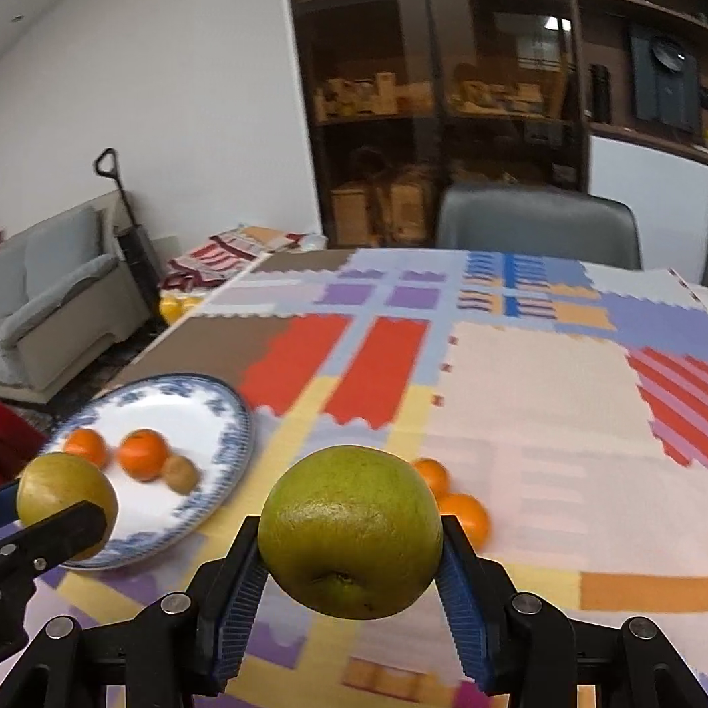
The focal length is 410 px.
Which way must the red cloth at (1, 438) move to reach the large orange at (141, 453), left or right?
=> right
Horizontal centring check: should the plate at (201, 417) move left or right, with the camera held still?
=> right
What 3D move in camera directions (left/right, up/down, forward/back) takes the green fruit at (349, 528) to the position of the plate at (201, 417)? In cm, please. Count left and up and forward as positive.
=> [13, 2, 25]
Is a finger opening of 3 cm wide enough for the green fruit at (349, 528)? (yes/no)
=> No
Which is it for the green fruit at (349, 528) to reach the red cloth at (1, 438): farther from the camera, or closer to it?
=> farther
is the large orange at (141, 453) farther from the camera than the green fruit at (349, 528) or closer? one word please
=> farther
